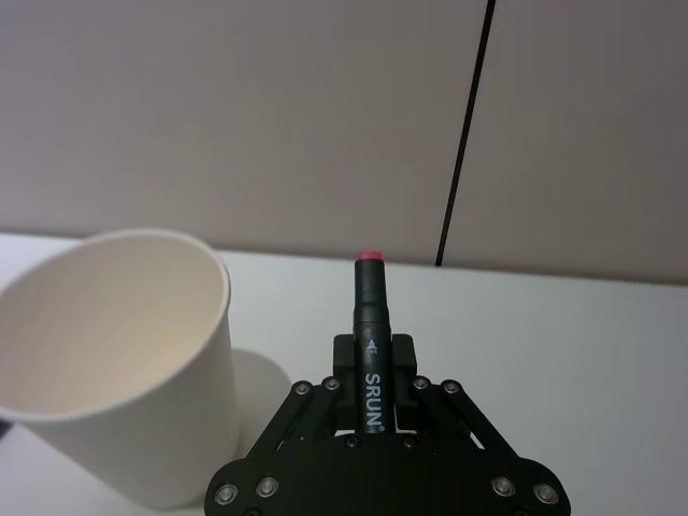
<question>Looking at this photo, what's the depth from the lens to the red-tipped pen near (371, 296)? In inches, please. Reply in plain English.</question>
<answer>The red-tipped pen near (371, 296) appears at a camera distance of 6.7 inches.</answer>
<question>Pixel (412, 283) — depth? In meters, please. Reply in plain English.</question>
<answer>Pixel (412, 283) appears at a camera distance of 0.323 meters.</answer>
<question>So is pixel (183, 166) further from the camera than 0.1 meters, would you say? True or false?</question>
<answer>true</answer>
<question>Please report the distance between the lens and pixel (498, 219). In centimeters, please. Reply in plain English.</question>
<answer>Measured from the camera, pixel (498, 219) is 30.9 centimeters away.</answer>
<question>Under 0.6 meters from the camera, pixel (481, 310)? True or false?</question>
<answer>true</answer>
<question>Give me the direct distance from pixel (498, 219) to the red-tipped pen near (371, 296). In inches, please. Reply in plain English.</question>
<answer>The vector from pixel (498, 219) to the red-tipped pen near (371, 296) has a length of 7.0 inches.</answer>
